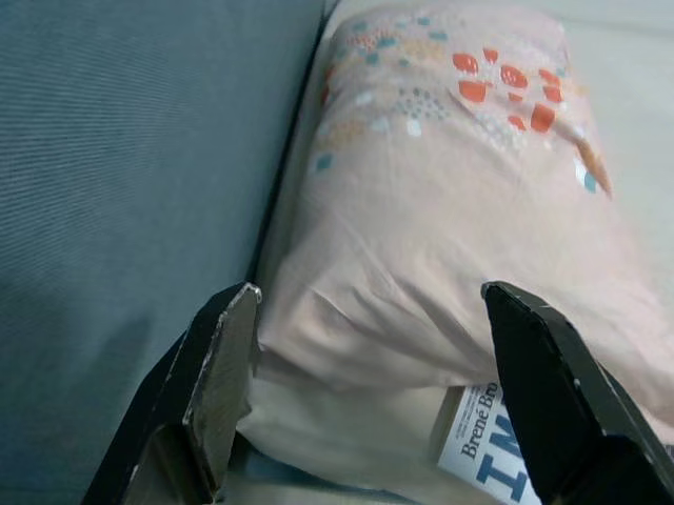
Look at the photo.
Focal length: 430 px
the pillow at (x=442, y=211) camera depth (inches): 14.9
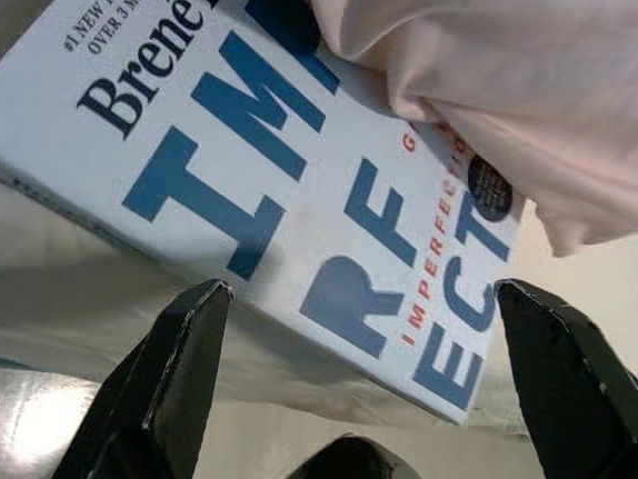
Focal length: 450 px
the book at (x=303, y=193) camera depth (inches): 5.7
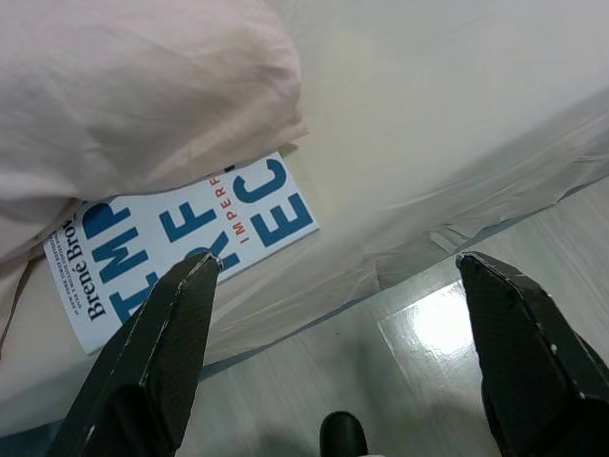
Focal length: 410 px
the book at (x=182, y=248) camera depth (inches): 13.1
